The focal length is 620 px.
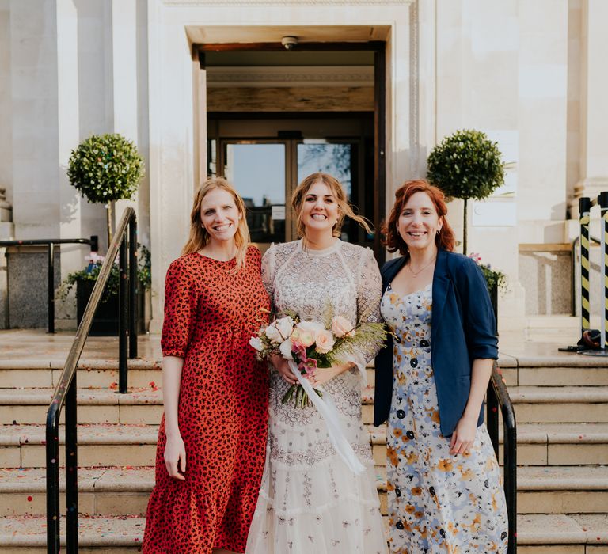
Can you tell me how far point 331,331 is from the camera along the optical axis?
8.16 feet

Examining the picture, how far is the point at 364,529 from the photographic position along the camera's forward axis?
104 inches

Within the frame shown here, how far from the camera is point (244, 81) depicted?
1068 centimetres

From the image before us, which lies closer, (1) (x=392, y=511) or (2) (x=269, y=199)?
(1) (x=392, y=511)

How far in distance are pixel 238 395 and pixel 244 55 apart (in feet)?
26.9

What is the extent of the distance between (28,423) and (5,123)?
5.04 metres

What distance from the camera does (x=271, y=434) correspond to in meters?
2.68

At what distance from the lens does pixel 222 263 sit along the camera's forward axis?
105 inches

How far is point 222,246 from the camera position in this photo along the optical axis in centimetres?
269

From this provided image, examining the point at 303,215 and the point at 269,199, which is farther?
the point at 269,199

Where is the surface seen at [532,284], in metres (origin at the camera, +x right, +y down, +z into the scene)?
(2.85, 0.09, 7.73)

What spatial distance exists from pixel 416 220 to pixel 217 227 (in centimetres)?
84

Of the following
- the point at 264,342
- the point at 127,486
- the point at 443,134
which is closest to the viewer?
the point at 264,342

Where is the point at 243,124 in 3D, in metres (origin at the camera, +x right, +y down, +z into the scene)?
(-1.09, -2.74, 11.13)

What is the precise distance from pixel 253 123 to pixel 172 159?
4704 mm

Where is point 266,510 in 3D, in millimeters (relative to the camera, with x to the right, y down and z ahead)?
(-160, 992, 2639)

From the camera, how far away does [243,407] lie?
8.68 ft

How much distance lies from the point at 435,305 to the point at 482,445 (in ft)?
2.04

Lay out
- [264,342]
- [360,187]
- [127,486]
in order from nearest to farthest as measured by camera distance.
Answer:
[264,342] → [127,486] → [360,187]

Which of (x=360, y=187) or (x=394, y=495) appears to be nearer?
(x=394, y=495)

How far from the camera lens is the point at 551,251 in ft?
25.3

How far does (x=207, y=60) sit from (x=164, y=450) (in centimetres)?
843

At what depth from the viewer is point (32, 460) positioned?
3893mm
